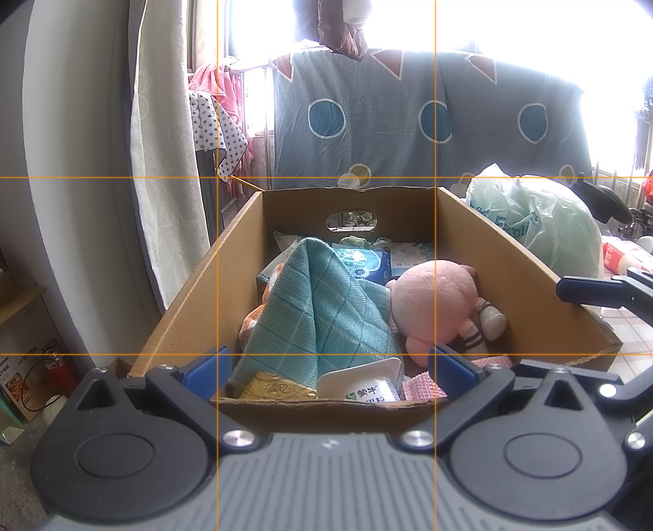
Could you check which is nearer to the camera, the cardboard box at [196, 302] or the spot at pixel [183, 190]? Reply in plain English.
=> The cardboard box at [196, 302].
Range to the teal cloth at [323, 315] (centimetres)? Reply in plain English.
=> Around 24.4 cm.
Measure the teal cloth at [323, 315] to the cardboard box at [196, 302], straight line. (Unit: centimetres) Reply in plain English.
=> Roughly 10.0 cm.
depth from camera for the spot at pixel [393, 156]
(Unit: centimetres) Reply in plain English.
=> Estimated at 151.1 cm.
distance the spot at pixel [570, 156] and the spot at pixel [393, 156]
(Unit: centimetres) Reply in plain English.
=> ~100.6 cm
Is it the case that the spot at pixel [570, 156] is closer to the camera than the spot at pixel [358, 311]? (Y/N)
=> N
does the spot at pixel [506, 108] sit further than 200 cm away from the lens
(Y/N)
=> N
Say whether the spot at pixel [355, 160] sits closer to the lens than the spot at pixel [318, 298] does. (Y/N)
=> N
